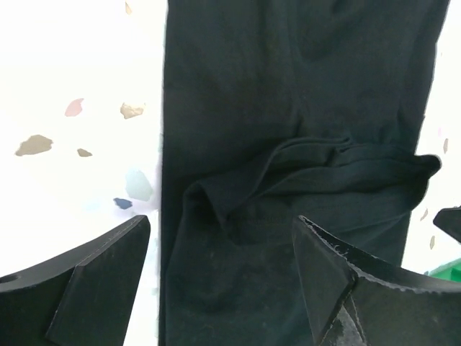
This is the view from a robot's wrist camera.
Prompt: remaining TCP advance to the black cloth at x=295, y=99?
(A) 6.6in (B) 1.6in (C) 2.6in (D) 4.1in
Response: (D)

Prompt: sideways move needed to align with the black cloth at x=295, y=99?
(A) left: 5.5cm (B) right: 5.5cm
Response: (B)

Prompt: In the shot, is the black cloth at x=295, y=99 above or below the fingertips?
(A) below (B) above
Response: (B)

